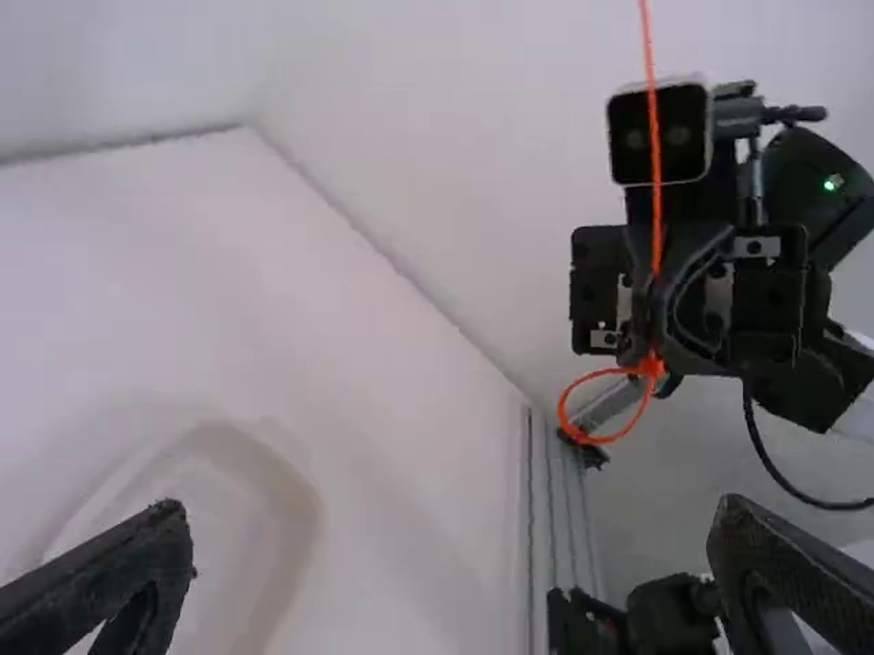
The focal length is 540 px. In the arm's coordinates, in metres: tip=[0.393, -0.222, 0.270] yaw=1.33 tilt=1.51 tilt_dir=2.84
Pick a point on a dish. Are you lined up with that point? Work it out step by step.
Dish: pixel (206, 493)
Where the gripper would land if it went straight down: below the picture
Gap right in the picture ≈ 0.017 m
Gap up in the picture ≈ 0.220 m
Picture right, in the arm's axes = (cos(yaw), sin(yaw)) = (cos(1.33), sin(1.33)) = (0.238, 0.971)
Picture up, in the arm's axes = (-sin(yaw), cos(yaw)) = (-0.971, 0.238)
Move = gap right × picture right + gap up × picture up = 0.017 × (0.238, 0.971) + 0.220 × (-0.971, 0.238) = (-0.210, 0.069) m
Target = tip + move = (0.393, -0.222) + (-0.210, 0.069) = (0.183, -0.153) m
Length of the move = √((-0.210)² + 0.069²) = 0.221 m
Lined up (within 0.02 m)? 0.221 ≥ 0.02, so no
